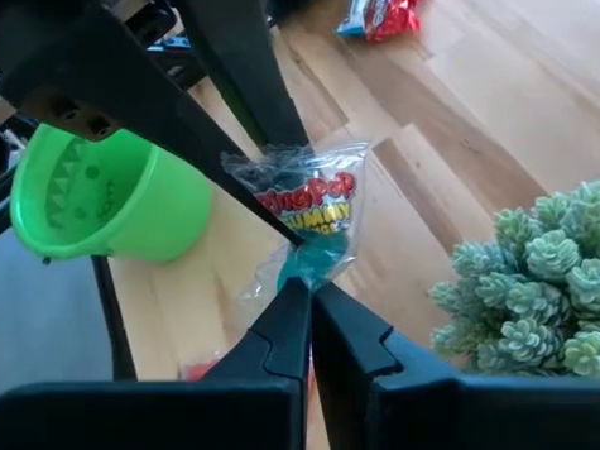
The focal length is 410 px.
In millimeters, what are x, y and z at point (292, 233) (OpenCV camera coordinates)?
(-2, 2, 105)

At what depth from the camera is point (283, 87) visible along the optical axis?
0.10m

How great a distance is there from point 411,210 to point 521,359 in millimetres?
192

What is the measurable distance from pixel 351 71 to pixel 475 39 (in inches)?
4.65

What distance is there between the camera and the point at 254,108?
0.10m

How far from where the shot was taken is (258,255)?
15.73 inches

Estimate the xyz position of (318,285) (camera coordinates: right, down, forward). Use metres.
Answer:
(0.004, 0.014, 0.099)

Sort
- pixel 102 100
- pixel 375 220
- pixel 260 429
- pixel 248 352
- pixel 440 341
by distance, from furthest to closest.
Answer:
pixel 375 220
pixel 440 341
pixel 102 100
pixel 248 352
pixel 260 429

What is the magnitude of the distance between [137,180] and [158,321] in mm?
160

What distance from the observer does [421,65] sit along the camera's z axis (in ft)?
1.32

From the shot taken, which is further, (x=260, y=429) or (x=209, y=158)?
(x=209, y=158)

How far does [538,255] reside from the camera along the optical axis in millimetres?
191

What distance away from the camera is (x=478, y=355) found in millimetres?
213

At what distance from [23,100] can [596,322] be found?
0.720ft

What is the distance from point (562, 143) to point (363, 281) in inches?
7.57

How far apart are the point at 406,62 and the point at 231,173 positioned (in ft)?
1.19

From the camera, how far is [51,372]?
4.968 ft

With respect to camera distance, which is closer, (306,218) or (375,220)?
(306,218)

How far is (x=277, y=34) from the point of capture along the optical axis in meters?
0.48

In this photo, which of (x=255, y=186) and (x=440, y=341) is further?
(x=440, y=341)

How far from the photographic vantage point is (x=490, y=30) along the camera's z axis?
38.8cm

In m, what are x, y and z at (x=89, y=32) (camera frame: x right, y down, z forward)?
(-0.044, -0.040, 0.082)

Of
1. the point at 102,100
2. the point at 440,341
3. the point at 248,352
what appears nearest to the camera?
the point at 248,352
